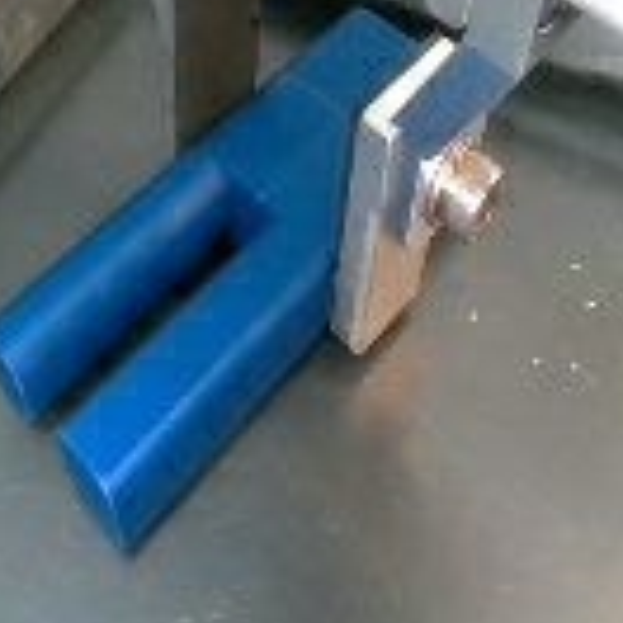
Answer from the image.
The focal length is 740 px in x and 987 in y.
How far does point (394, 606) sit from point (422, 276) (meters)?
0.055m

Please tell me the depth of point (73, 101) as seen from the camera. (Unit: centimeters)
17.7cm

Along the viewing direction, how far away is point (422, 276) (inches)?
6.1in

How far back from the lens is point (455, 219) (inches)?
4.9in

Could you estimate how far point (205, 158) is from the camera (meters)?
0.155m

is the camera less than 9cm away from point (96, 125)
no

